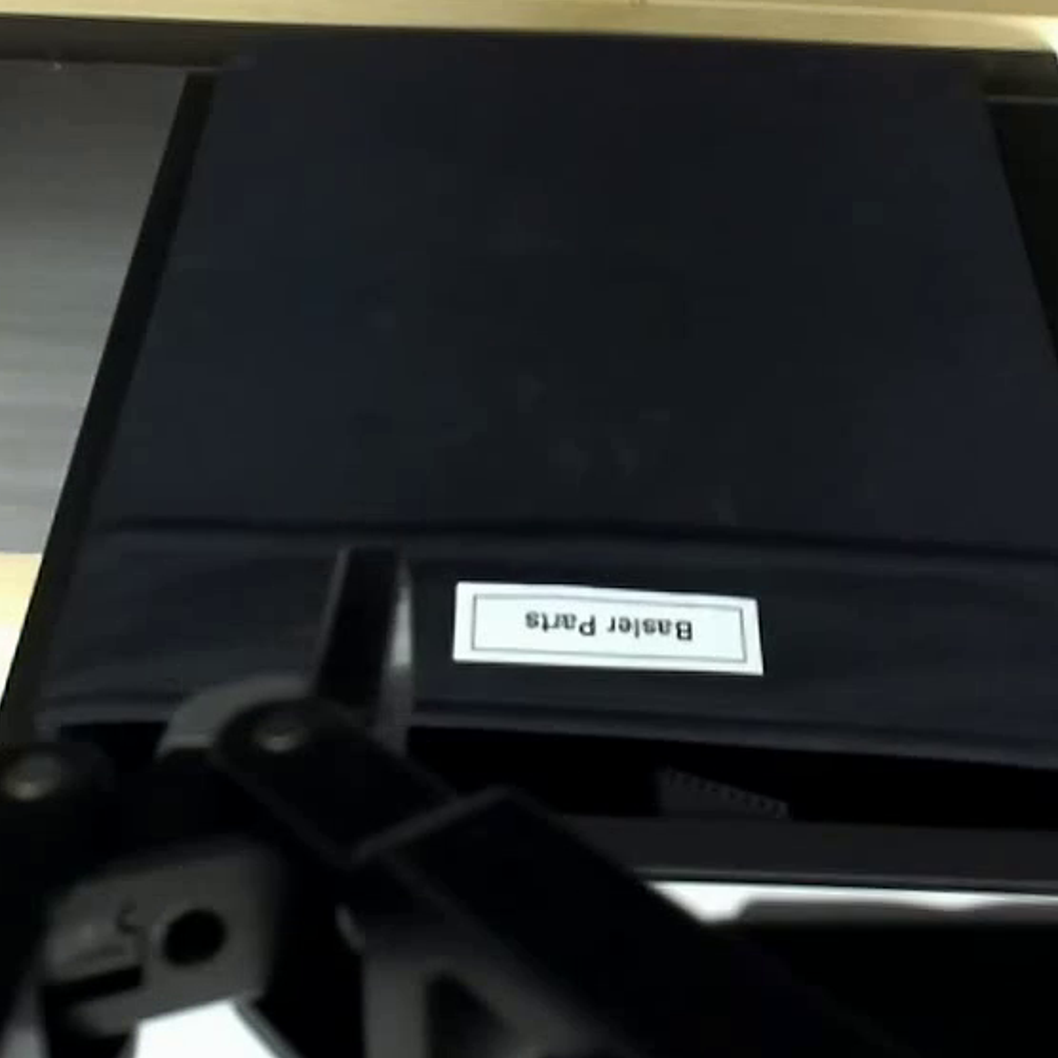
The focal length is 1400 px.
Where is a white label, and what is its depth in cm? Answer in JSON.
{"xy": [611, 628], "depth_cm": 40.7}
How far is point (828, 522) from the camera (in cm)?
43.9
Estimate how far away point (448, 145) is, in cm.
56.1
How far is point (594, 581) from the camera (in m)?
0.42
